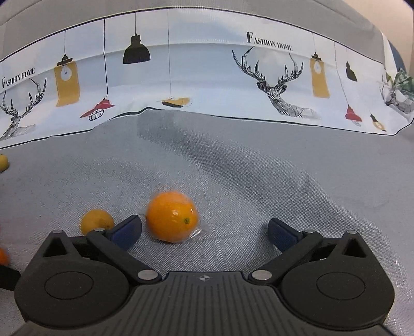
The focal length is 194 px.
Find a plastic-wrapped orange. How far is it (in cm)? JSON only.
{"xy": [171, 216], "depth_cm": 12.1}
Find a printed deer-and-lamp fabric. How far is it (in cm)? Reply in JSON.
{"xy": [207, 77], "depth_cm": 36.0}
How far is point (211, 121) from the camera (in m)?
0.26
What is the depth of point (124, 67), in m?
0.32
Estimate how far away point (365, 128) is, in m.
0.37
